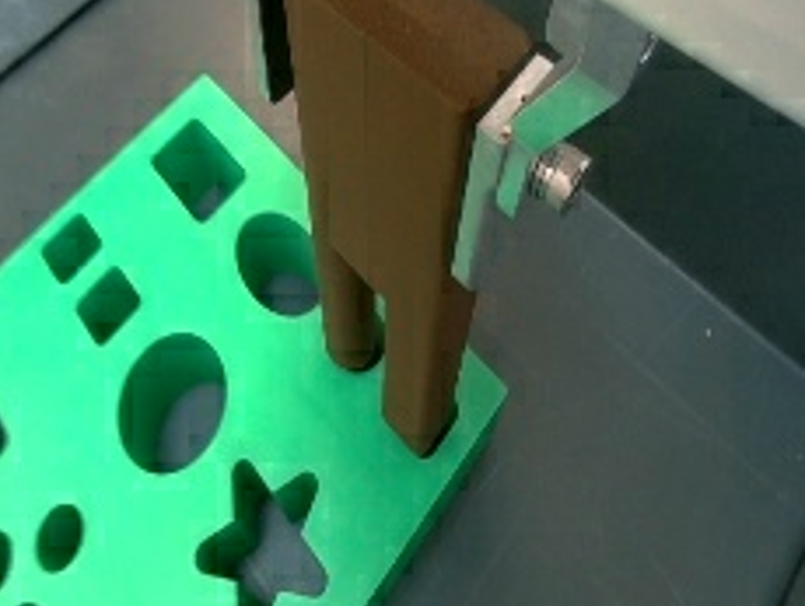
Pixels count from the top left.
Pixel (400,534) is 4.9 cm above the work surface.
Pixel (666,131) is 5.6 cm above the work surface.
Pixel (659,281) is 0.0 cm above the work surface.
